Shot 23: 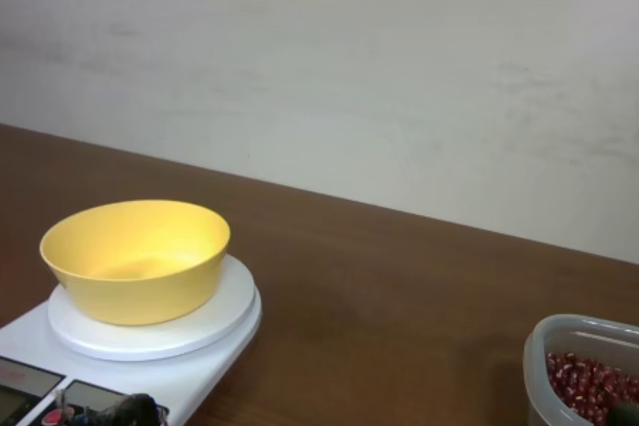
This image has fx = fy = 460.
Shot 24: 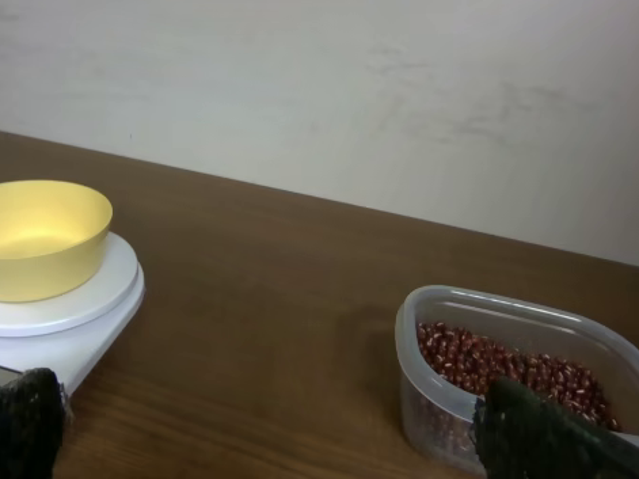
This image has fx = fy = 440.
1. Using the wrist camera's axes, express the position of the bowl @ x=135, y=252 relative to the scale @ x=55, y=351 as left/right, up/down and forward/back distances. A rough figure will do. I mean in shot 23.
Right by 1 cm, up by 7 cm and forward by 7 cm.
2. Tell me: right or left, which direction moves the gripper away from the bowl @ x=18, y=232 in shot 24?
Right.
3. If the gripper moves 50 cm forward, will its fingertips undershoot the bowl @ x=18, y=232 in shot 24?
Nope.
